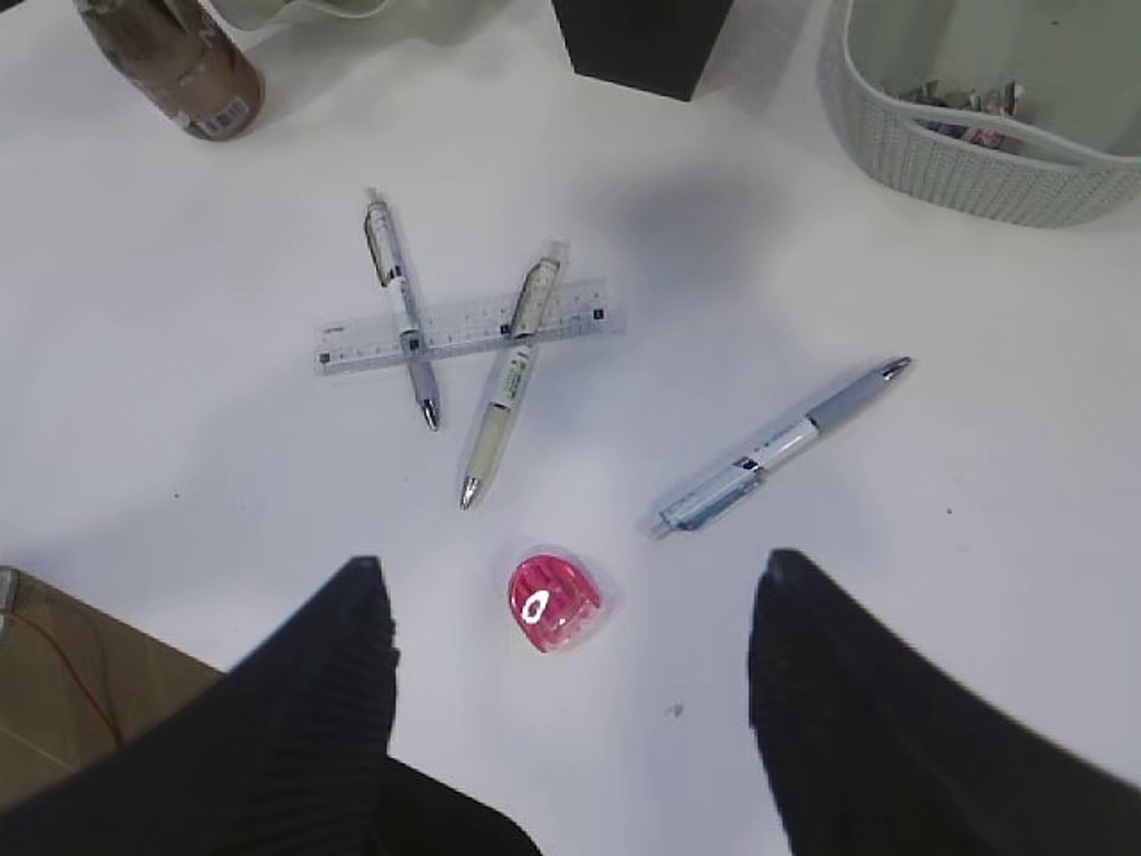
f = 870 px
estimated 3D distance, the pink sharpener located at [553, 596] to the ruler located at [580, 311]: 6 inches
